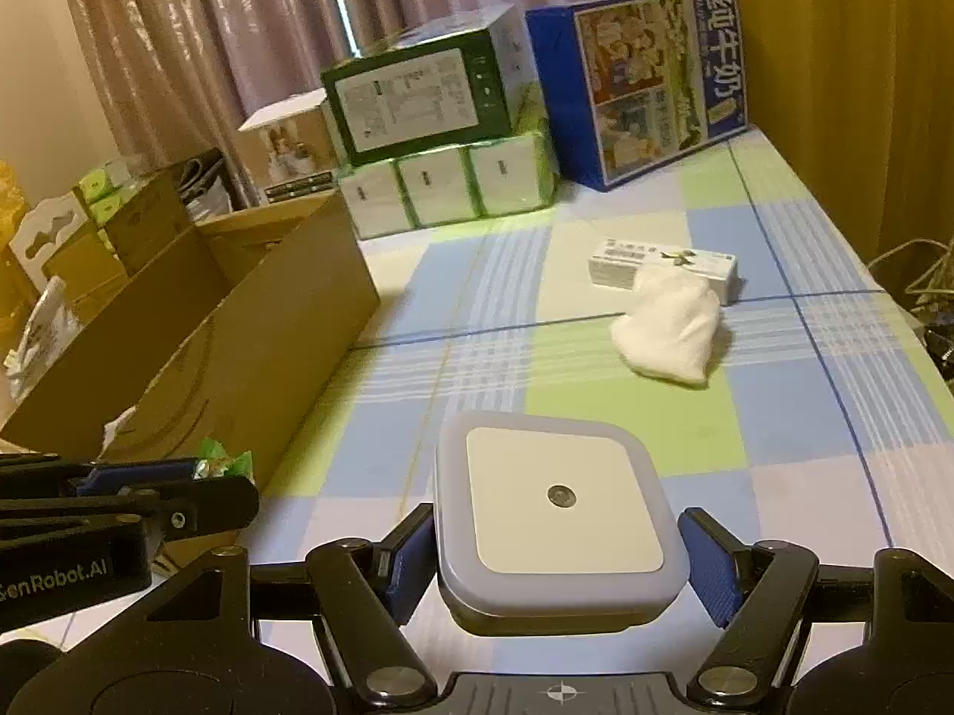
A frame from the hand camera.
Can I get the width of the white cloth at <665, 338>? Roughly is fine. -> Around 0.07 m
